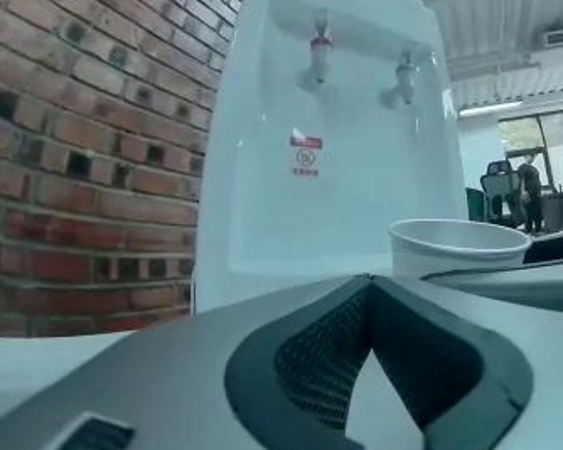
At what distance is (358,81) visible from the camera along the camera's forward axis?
0.852ft

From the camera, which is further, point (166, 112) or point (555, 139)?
point (555, 139)

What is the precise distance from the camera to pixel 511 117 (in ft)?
9.978

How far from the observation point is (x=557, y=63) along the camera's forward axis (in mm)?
1569

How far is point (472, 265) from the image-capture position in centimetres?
9.2

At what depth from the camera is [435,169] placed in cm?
26.5

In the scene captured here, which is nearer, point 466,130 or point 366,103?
point 366,103

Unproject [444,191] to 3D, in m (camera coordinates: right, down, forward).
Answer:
(0.190, -0.031, 0.261)

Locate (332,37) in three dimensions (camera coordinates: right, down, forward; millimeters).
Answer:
(49, -222, 248)

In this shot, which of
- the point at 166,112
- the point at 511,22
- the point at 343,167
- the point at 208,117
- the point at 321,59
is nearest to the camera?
the point at 321,59

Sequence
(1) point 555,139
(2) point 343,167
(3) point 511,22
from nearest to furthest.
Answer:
(2) point 343,167 → (3) point 511,22 → (1) point 555,139

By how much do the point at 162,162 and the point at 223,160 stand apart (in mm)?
434

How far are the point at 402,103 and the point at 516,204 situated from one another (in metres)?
3.156

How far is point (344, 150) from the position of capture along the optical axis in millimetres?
258

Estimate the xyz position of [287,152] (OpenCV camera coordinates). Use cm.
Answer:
(0.4, -6.9, 24.7)

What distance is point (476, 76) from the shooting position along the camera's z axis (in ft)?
8.053

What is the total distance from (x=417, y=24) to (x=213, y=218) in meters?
0.352

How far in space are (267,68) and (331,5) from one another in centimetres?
11.2

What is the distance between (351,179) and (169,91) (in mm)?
523

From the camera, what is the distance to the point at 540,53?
153.6 centimetres

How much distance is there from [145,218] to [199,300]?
1.375 ft

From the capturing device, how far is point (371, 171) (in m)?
0.263
